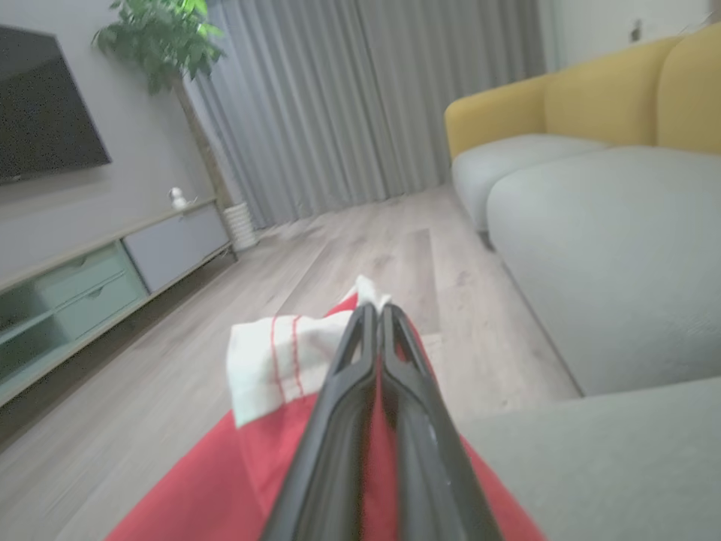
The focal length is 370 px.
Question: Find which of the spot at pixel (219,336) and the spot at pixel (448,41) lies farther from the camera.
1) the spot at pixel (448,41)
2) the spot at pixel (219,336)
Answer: 1

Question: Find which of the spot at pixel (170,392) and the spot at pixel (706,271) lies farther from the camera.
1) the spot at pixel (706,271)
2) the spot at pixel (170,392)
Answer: 2

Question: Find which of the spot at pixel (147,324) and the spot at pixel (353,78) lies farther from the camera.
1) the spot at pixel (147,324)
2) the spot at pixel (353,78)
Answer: 2

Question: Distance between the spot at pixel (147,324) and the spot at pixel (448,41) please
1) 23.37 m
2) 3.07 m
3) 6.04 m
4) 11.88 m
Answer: 2

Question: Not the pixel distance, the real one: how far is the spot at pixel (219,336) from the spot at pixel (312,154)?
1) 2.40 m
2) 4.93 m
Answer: 1

